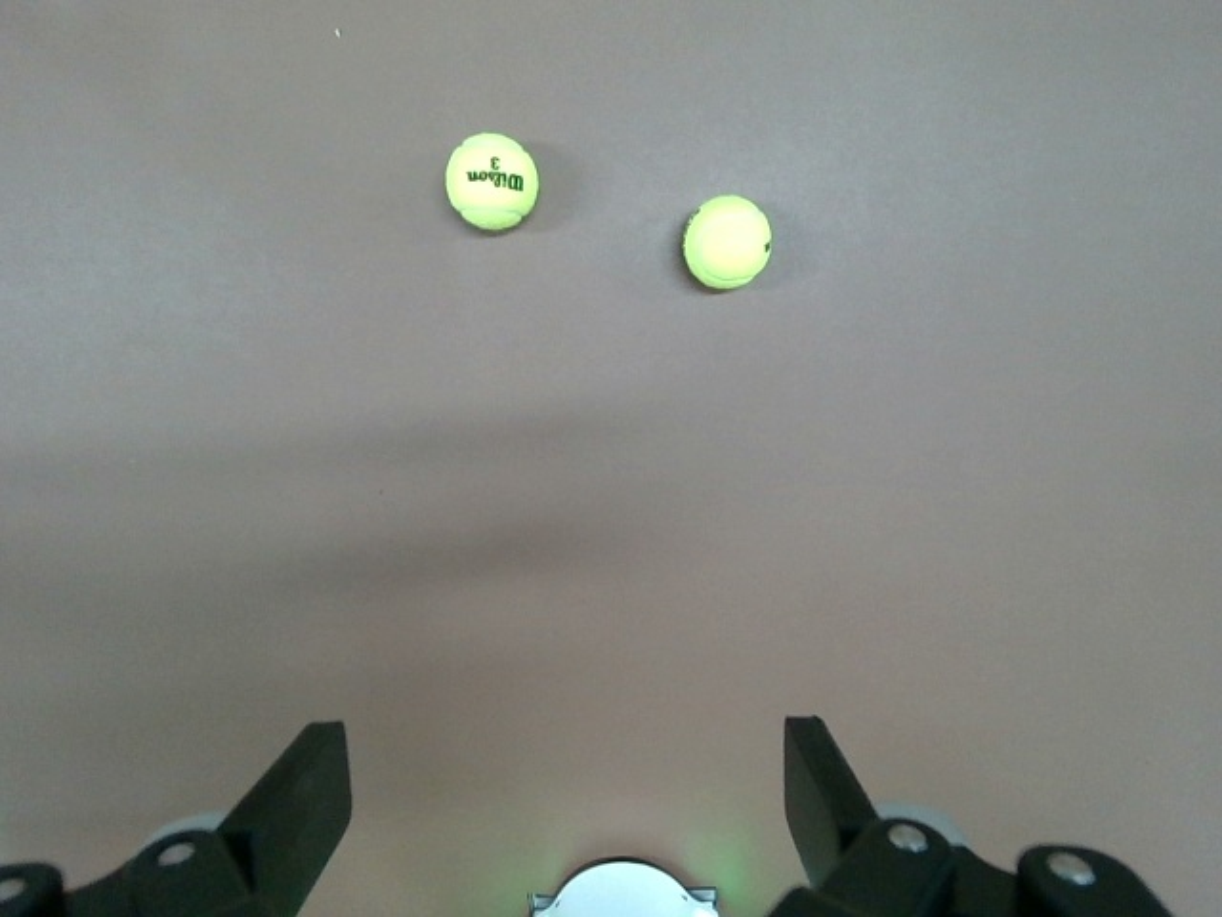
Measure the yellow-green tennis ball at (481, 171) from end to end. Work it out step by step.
Actual size ~ 6.6 cm
Opposite edges: (457, 147), (525, 215)
Size in the image = sqrt((525 - 457)**2 + (215 - 147)**2) = 96 px
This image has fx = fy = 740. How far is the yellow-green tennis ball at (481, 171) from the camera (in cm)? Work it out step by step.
Distance from the camera = focal length * actual size / size in the image = 740 * 6.6 / 96 = 50.9 cm
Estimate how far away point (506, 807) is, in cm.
71.8
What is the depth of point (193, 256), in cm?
60.7
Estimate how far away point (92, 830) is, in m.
0.736
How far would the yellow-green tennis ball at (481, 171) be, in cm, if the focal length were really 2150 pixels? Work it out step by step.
Distance from the camera = focal length * actual size / size in the image = 2150 * 6.6 / 96 = 147.8 cm
